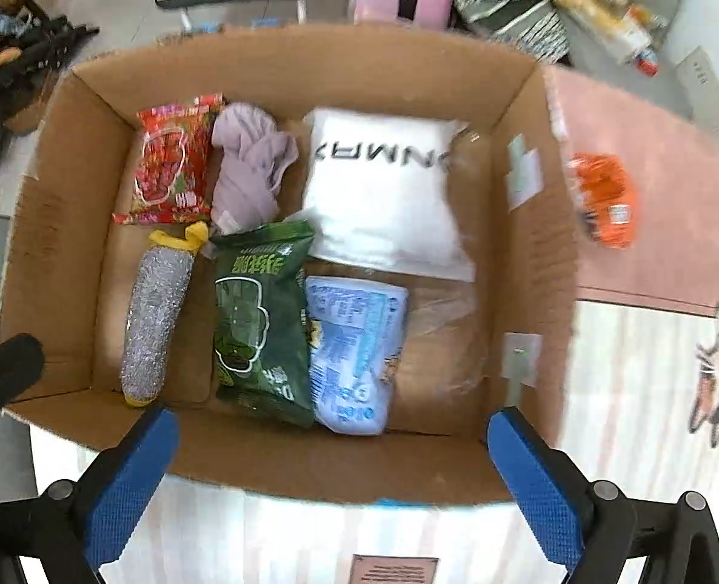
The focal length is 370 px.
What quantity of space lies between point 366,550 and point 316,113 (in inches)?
13.37

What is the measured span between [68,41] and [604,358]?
1.988 meters

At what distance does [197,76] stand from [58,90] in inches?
4.40

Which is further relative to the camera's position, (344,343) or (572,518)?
(344,343)

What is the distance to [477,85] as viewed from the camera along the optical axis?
21.9 centimetres

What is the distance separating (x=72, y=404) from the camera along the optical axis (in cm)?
19.8

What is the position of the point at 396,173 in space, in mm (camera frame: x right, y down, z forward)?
(23, -70, 215)

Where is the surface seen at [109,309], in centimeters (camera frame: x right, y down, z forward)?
(-21.0, 1.4, 26.4)

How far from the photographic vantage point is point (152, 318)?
221 millimetres

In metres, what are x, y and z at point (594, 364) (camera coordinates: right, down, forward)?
(0.202, 0.060, 0.270)

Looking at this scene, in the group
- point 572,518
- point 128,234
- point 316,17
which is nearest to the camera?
point 572,518

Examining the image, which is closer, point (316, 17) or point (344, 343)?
point (344, 343)

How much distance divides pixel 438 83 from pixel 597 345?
243 mm

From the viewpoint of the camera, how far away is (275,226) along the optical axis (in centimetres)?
22.1

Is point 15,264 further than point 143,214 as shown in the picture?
No

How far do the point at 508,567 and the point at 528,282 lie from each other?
0.262 meters

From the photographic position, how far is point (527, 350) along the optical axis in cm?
20.2

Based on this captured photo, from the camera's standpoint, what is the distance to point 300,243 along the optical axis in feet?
0.712

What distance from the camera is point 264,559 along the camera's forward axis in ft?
0.830

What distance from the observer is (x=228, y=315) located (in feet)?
0.712

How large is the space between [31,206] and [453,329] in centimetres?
31.8

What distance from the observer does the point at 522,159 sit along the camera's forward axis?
219 millimetres

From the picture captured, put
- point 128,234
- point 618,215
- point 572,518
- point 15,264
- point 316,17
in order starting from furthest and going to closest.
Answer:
point 316,17
point 128,234
point 618,215
point 15,264
point 572,518
